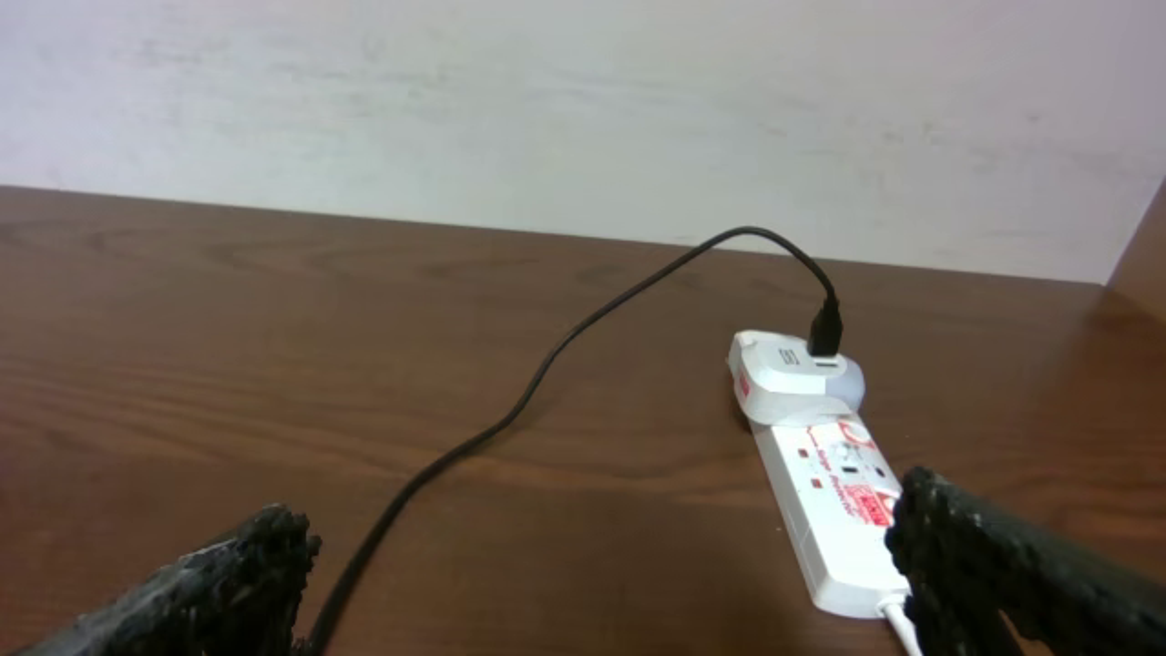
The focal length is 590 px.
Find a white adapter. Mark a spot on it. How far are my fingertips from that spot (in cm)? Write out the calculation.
Where the fingertips would meet: pixel (576, 542), depth ≈ 9.5 cm
White adapter: pixel (798, 390), depth ≈ 32.7 cm
Forward = object depth - fingertip depth = 32.7 - 9.5 = 23.2 cm
Right of the fingertips ≈ 12.3 cm
Down from the fingertips ≈ 0.1 cm
Straight-line distance = √(forward² + right² + down²) = √(23.2² + 12.3² + 0.1²) = 26.3 cm
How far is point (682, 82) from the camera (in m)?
0.544
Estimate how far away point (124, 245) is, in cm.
52.4
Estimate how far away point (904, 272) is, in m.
0.614
